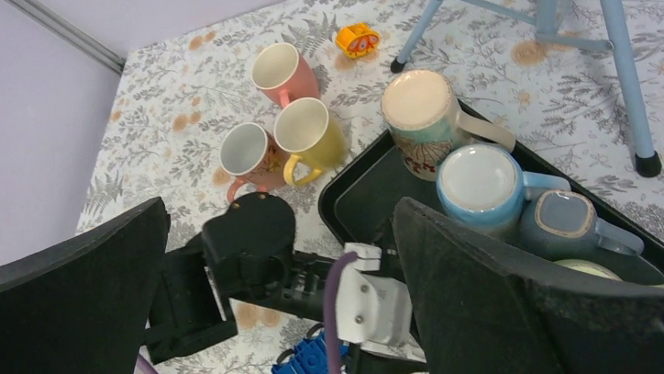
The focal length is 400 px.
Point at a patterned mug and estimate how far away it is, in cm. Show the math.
Position in the image: (249, 171)
Edges: (222, 167), (281, 149)
Span in pixels = √((281 − 222)² + (167 − 149)²) = 62 px
Real span ≈ 8.8 cm
Distance from the camera = focal length × real span ÷ span in pixels = 400 × 8.8 ÷ 62 = 56.8 cm
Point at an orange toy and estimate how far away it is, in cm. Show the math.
Position in the image: (357, 40)
Edges: (345, 27), (370, 52)
Span in pixels = √((370 − 345)² + (52 − 27)²) = 35 px
Real span ≈ 5.8 cm
Distance from the camera = focal length × real span ÷ span in pixels = 400 × 5.8 ÷ 35 = 66.3 cm
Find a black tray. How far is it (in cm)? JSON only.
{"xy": [362, 194], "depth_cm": 55.6}
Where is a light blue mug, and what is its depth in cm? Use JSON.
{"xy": [487, 189], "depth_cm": 39.5}
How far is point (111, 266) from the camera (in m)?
0.10
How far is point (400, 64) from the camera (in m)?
0.58
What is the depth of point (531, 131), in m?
0.48
